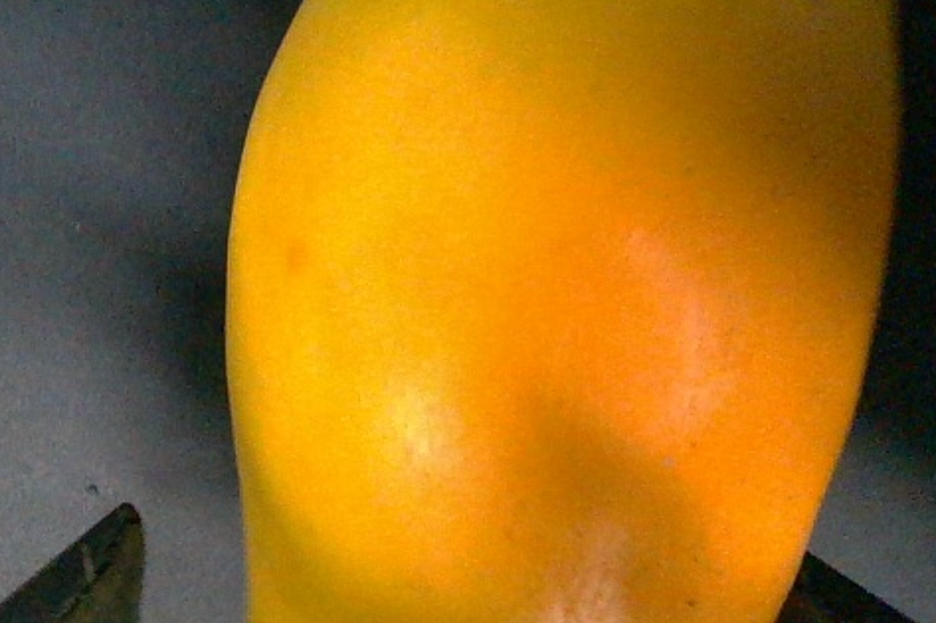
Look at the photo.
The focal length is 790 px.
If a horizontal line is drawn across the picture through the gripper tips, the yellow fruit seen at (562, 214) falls above it.
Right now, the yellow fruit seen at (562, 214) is 5.4cm from the gripper tips.
